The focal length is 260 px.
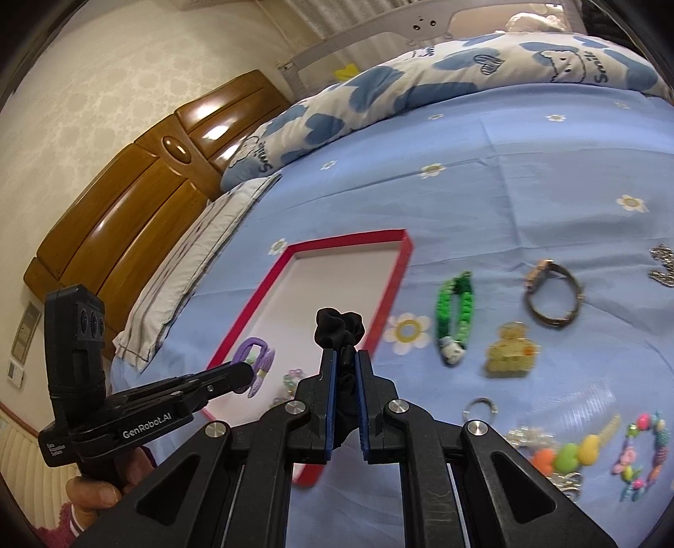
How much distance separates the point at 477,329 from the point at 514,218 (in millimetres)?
149

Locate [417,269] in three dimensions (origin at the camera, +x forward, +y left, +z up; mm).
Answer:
(283, -83, 22)

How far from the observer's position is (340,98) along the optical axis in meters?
0.702

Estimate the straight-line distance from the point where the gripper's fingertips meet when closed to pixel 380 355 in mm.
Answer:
115

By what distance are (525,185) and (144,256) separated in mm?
1171

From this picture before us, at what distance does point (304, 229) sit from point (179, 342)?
0.353 metres

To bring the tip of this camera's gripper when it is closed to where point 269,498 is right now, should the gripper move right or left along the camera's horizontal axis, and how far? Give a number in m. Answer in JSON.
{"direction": "left", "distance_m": 0.016}

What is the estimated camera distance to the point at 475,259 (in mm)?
247

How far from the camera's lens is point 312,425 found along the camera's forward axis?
0.230 feet

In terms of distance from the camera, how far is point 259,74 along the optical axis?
1.221 meters

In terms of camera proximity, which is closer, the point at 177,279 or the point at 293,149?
the point at 177,279

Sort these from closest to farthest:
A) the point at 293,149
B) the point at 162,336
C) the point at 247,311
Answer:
1. the point at 247,311
2. the point at 162,336
3. the point at 293,149

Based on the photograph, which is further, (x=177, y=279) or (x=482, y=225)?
(x=177, y=279)

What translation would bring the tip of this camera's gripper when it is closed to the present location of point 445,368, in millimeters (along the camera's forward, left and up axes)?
(66, -83, -28)

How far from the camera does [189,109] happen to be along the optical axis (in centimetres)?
91.4

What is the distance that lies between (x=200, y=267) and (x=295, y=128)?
0.592 meters

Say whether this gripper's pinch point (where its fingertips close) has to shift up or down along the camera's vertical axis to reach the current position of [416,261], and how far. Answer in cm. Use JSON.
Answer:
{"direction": "up", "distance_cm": 6.8}

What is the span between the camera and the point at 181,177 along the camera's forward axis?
923mm

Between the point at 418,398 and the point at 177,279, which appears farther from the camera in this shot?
the point at 177,279

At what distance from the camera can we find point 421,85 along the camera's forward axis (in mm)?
571

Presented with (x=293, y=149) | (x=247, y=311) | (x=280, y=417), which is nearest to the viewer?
(x=280, y=417)

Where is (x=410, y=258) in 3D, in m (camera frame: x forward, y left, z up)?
(0.299, -0.081, 0.037)

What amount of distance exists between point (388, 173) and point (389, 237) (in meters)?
0.217

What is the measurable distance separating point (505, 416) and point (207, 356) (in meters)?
0.410

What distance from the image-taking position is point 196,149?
0.971 metres

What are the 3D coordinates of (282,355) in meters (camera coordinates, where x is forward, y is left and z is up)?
(0.298, 0.072, -0.078)

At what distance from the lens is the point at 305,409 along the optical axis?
0.072 meters
